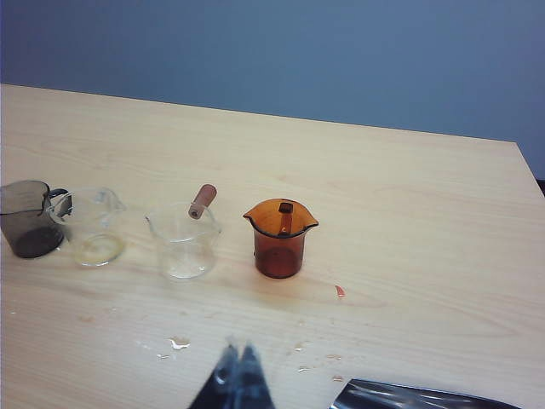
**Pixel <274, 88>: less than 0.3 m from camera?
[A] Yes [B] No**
[B]

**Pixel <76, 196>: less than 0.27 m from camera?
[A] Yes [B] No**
[B]

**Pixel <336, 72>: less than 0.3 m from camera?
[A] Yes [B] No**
[B]

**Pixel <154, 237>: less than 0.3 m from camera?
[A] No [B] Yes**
[A]

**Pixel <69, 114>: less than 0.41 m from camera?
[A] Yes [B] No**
[B]

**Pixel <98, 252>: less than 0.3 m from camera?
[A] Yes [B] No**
[B]

